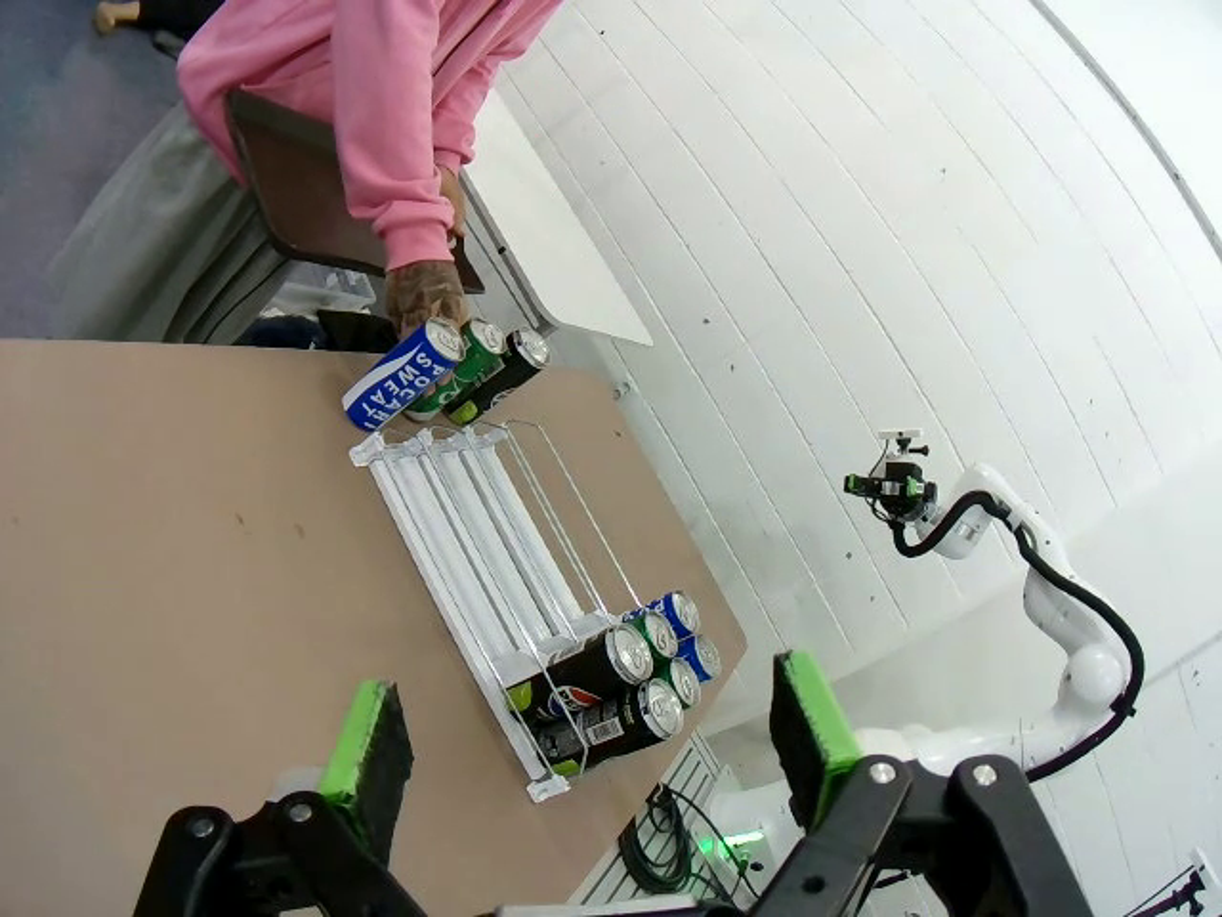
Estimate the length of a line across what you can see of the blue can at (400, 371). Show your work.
Physical size ≈ 5.0 cm
Opposite edges: (386, 356), (421, 394)
Size in pixels = √((421 - 386)² + (394 - 356)²) = 52 px
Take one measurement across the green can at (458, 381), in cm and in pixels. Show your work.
Physical size ≈ 11.6 cm
Opposite edges: (436, 413), (496, 327)
Size in pixels = √((496 - 436)² + (413 - 327)²) = 105 px
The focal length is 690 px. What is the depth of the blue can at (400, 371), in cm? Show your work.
Distance = focal length × physical size / size in pixels = 690 × 5.0 / 52 = 66.3 cm
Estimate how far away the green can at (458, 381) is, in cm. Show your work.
Distance = focal length × physical size / size in pixels = 690 × 11.6 / 105 = 76.2 cm
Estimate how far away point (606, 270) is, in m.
1.767
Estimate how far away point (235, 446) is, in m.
0.520
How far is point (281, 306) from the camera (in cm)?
190.2
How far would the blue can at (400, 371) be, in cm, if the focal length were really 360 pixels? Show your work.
Distance = focal length × physical size / size in pixels = 360 × 5.0 / 52 = 34.6 cm
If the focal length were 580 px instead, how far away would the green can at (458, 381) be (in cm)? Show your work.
Distance = focal length × physical size / size in pixels = 580 × 11.6 / 105 = 64.1 cm
